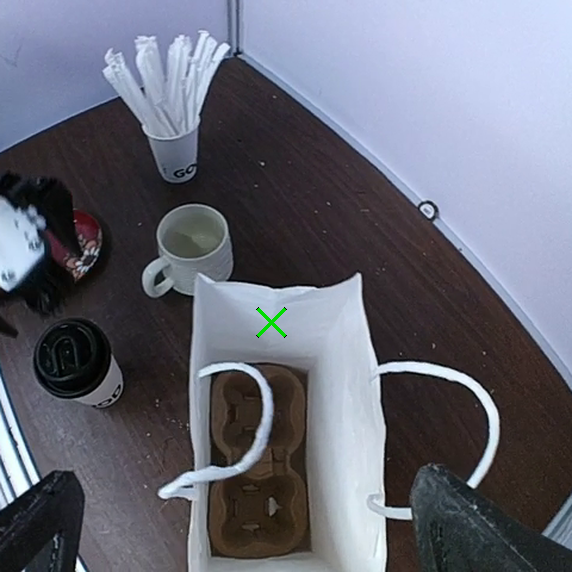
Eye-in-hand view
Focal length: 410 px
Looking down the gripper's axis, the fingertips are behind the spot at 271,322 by 8.1 inches.
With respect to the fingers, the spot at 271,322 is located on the right.
